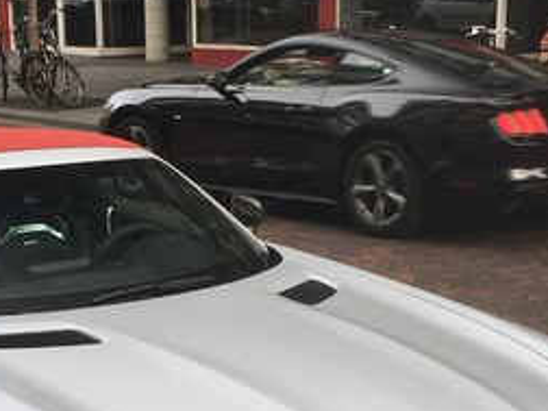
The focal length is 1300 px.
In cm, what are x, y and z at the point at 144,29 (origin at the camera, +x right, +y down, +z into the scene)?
(-285, -386, 2869)

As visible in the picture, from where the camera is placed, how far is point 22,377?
10.7 feet

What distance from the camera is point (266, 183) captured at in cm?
1086

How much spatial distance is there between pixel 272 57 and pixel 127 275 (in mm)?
7054

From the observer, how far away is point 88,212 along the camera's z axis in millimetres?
4337

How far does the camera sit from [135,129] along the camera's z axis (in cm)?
1200

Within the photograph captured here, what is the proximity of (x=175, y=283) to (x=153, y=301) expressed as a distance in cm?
19

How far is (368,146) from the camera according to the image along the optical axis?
10171 mm

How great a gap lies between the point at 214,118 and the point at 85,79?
12.9 meters

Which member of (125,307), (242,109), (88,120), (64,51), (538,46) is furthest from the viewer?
(64,51)

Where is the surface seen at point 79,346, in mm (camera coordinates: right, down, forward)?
(-529, 384, 3497)

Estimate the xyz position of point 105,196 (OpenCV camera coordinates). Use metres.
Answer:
(-0.58, -0.03, 4.42)

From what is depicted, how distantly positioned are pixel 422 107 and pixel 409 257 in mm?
1212

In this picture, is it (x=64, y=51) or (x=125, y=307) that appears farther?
(x=64, y=51)

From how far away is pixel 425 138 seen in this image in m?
9.80

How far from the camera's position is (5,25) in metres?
31.6

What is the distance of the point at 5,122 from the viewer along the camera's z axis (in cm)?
1811

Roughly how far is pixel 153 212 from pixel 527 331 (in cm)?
132

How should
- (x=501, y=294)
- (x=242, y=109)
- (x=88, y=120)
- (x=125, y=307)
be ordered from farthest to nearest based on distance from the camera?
(x=88, y=120), (x=242, y=109), (x=501, y=294), (x=125, y=307)

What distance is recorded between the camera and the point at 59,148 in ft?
15.0

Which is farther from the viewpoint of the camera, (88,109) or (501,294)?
(88,109)

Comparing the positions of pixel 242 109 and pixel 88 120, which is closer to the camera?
pixel 242 109

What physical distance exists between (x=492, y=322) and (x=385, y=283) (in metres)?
0.46
